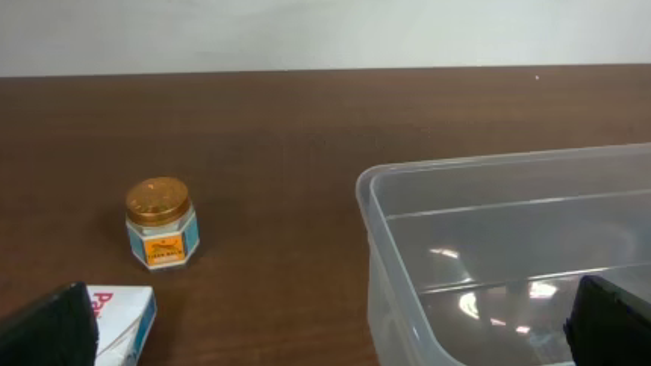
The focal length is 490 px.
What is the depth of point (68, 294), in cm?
8.7
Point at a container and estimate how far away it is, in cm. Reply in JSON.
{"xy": [492, 227], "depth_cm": 29.6}
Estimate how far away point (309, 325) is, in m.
0.291
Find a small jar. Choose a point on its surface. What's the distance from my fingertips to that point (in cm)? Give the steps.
Where the fingertips would meet: at (333, 305), depth ≈ 9.5 cm
Small jar: at (162, 223), depth ≈ 30.5 cm
Ahead = object depth - fingertip depth = 30.5 - 9.5 = 21.0 cm
Right of the fingertips ≈ -10.8 cm
Down from the fingertips ≈ 2.3 cm
Total distance = √(ahead² + right² + down²) = √(21.0² + (-10.8)² + 2.3²) = 23.7 cm
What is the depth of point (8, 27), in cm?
54.9
